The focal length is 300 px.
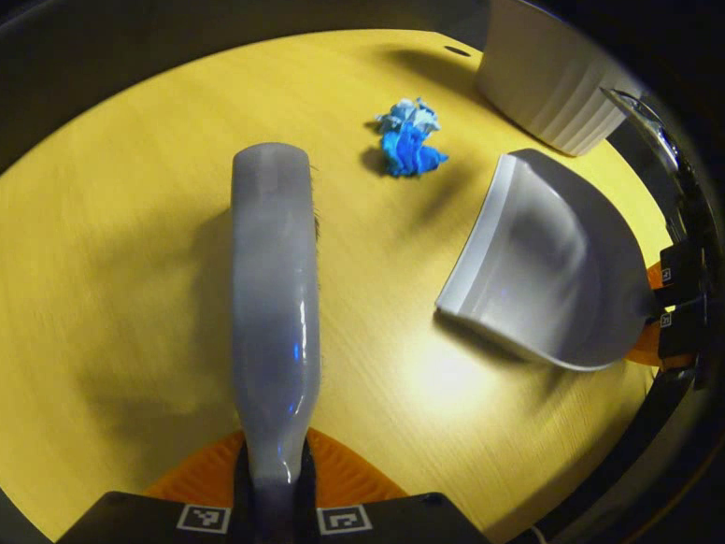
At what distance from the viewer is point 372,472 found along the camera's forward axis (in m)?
0.091

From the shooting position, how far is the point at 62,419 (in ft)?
0.340

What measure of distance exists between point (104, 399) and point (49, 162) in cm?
30.8

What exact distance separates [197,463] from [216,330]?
0.310ft

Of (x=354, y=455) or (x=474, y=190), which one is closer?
(x=354, y=455)

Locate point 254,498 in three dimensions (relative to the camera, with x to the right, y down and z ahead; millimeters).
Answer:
(-31, 91, 72)

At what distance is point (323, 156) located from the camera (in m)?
0.219

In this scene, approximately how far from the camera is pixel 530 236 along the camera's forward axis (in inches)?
8.89

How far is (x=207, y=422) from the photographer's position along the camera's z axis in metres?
0.136

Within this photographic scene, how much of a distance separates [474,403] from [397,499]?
0.123 meters

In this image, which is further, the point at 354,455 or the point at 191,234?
the point at 191,234

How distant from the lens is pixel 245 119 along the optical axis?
223 mm

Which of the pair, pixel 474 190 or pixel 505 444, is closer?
pixel 505 444

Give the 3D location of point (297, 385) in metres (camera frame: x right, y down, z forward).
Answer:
(-0.022, 0.047, 0.101)

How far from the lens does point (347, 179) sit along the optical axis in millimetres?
214

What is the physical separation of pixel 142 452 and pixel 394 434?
16.2cm

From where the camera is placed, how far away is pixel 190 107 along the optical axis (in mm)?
220

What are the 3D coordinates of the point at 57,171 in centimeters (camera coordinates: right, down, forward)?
(-29.7, -13.6, 16.9)

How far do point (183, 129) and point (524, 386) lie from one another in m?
0.368

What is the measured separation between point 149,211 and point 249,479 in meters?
0.207

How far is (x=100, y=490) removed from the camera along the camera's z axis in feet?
0.298
